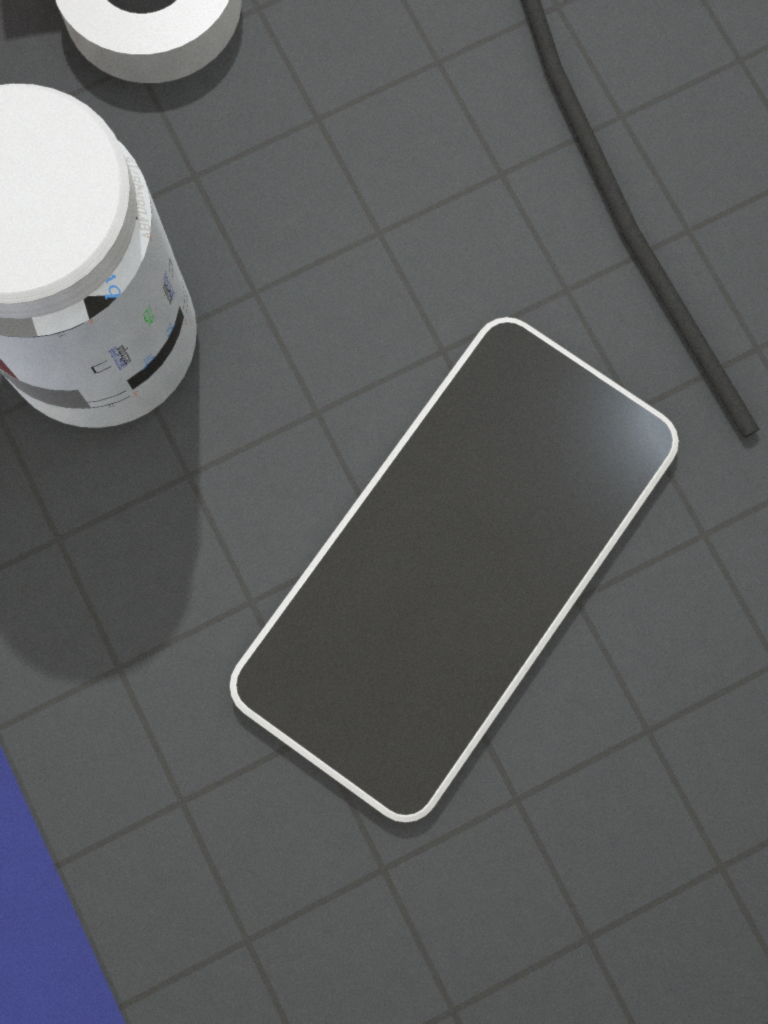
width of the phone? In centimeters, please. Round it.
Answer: 7 centimeters
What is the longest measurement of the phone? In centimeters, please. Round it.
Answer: 15 centimeters
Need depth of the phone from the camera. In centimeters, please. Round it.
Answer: 44 centimeters
